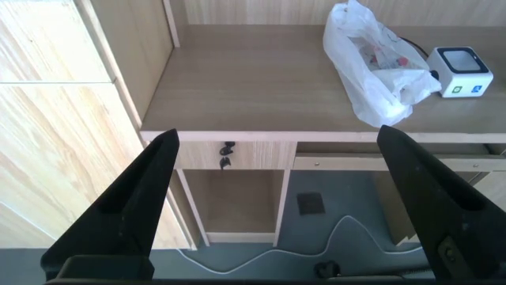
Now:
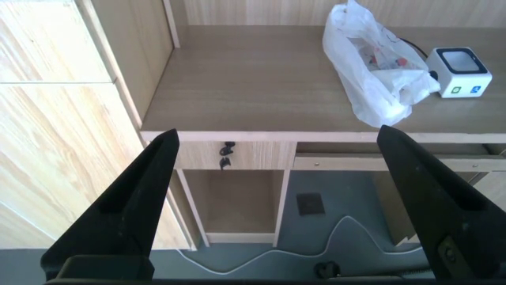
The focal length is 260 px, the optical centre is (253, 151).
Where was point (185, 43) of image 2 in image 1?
[185, 42]
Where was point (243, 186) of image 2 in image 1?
[243, 186]
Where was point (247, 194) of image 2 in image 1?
[247, 193]
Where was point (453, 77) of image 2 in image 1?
[454, 76]
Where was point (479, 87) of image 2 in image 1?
[480, 87]
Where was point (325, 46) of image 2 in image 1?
[325, 45]
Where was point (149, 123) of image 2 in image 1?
[149, 123]
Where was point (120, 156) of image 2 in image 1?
[120, 156]
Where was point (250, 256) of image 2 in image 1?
[250, 256]
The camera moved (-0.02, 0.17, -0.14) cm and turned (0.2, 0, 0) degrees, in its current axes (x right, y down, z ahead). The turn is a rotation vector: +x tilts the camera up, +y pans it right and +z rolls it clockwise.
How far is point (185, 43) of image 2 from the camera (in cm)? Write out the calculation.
Match in image 1: (185, 42)
Lens distortion: small
Without the rotation = (185, 42) rotated by (-0.2, 0, 0) degrees = (185, 43)
Disparity in x = 185 - 185 = 0 px, too small to triangulate
Depth ≈ 73.2 cm
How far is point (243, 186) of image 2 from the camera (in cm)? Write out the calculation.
Match in image 1: (243, 186)
Lens distortion: small
Without the rotation = (243, 186) rotated by (-0.2, 0, 0) degrees = (243, 187)
Disparity in y = 187 - 186 = 1 px, too small to triangulate
Depth ≈ 110.1 cm
